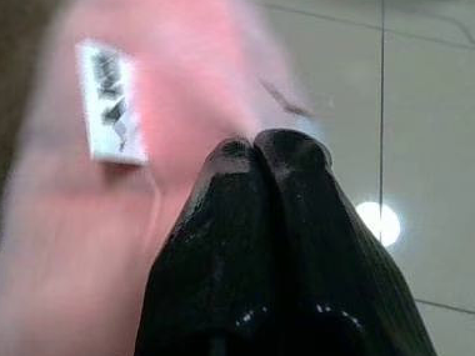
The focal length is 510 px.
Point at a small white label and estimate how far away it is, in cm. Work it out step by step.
Location: (108, 100)
Edges: (83, 106), (138, 99)
Size in pixels = sqrt((138 - 83)**2 + (106 - 99)**2) = 55 px
Physical size ~ 1.4 cm
Distance = focal length * physical size / size in pixels = 510 * 1.4 / 55 = 13.0 cm
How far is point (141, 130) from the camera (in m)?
0.125
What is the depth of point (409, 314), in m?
0.060
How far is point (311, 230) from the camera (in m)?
0.064
